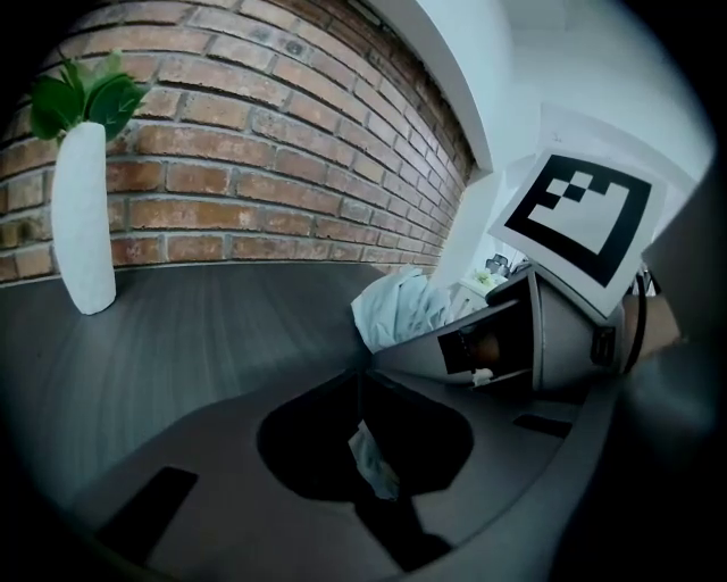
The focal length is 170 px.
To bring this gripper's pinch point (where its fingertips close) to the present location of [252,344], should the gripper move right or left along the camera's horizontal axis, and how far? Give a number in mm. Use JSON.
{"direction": "left", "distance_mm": 121}

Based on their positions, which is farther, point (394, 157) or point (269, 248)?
point (394, 157)

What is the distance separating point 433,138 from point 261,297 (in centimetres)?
75.8

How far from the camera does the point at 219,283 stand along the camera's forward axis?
22.1 cm

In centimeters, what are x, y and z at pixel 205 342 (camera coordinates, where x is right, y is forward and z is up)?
(-15.7, 13.2, -5.6)

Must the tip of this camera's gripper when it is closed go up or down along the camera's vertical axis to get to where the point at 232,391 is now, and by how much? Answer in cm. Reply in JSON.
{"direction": "down", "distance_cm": 3.2}

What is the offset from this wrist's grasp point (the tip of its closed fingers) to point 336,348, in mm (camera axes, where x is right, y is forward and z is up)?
(-38, 84, -19)

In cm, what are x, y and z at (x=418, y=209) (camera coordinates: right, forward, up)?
(22.9, 64.3, 31.4)

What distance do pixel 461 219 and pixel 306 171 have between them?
3.190 ft

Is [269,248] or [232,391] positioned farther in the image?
[269,248]

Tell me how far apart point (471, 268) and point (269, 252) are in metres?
1.106

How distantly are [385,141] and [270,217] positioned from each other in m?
0.370

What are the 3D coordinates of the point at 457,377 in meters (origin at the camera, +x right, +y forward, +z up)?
(0.048, 0.074, -0.046)

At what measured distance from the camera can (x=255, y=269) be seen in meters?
0.295

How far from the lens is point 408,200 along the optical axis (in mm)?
573

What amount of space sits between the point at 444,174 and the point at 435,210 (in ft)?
0.576

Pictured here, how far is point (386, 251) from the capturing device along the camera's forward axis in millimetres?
624

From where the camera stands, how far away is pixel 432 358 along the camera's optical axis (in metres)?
0.088

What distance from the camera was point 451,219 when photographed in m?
0.924

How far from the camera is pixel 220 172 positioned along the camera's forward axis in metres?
0.204

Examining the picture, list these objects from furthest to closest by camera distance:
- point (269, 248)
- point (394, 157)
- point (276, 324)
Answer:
point (394, 157), point (269, 248), point (276, 324)

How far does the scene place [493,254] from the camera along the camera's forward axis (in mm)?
2877

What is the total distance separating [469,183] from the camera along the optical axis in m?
0.859

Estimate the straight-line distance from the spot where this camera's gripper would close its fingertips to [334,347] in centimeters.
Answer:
9.5

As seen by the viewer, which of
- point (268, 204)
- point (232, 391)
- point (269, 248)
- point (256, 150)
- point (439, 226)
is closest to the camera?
point (232, 391)

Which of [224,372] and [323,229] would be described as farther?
[323,229]

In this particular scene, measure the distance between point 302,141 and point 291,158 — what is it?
1.68 inches
